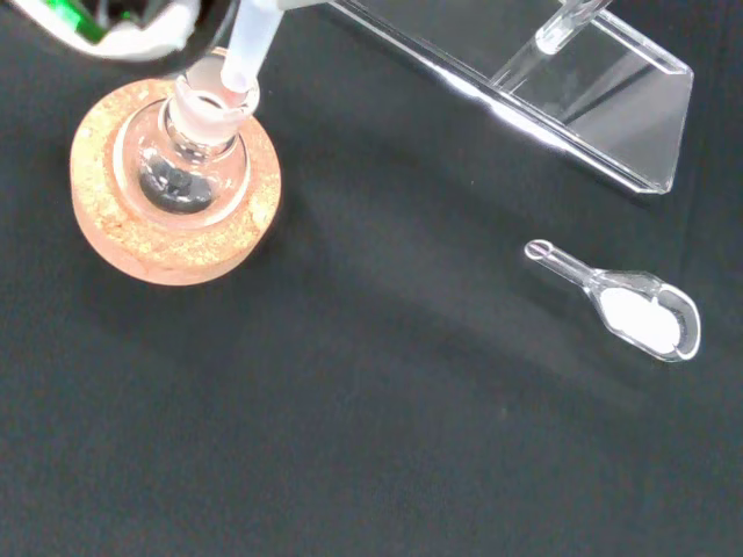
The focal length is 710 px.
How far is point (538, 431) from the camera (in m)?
0.340
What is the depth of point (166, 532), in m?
0.267
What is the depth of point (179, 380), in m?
0.283
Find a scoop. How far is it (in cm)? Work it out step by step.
Location: (641, 308)
Edges: (526, 245), (701, 342)
Size in pixels = sqrt((701 - 526)^2 + (342 - 245)^2) = 200 px
Real size: about 10.8 cm
Depth = focal length * real size / size in pixels = 710 * 10.8 / 200 = 38.3 cm
